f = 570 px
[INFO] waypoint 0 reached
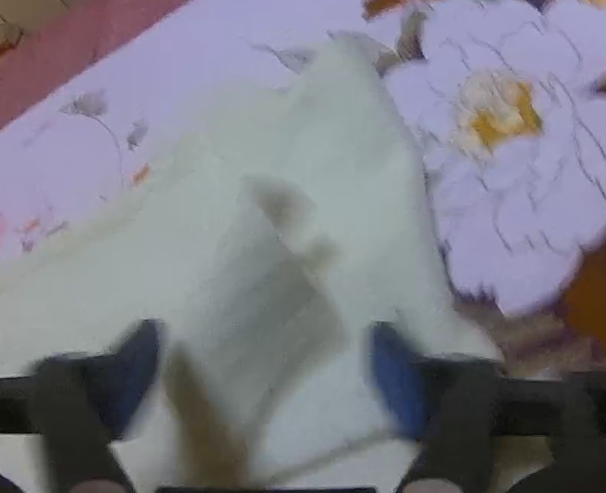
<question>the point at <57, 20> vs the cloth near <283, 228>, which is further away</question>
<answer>the point at <57, 20></answer>
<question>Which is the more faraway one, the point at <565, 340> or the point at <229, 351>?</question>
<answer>the point at <229, 351></answer>
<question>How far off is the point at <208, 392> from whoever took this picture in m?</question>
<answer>~0.174 m</answer>
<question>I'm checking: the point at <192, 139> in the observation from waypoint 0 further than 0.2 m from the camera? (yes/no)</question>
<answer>yes</answer>
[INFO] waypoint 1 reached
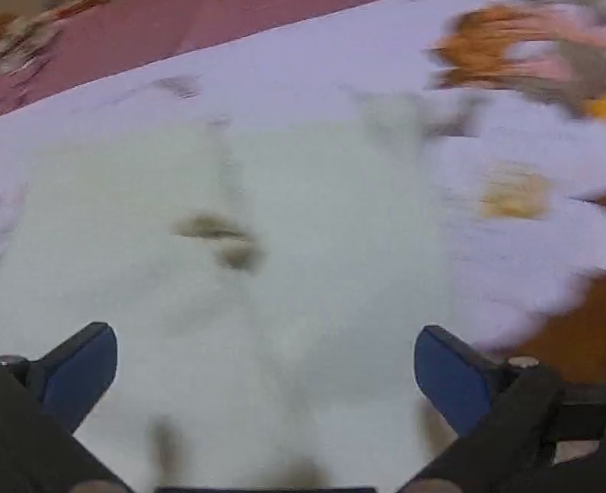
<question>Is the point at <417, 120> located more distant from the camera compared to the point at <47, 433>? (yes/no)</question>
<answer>yes</answer>
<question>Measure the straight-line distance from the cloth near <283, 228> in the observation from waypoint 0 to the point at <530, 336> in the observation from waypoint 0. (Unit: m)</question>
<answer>~0.092 m</answer>
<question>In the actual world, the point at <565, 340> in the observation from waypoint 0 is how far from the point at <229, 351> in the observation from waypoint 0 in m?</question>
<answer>~0.102 m</answer>
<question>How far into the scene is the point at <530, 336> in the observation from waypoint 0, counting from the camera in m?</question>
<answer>~0.149 m</answer>
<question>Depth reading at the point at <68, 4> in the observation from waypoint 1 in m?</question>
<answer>~2.146 m</answer>
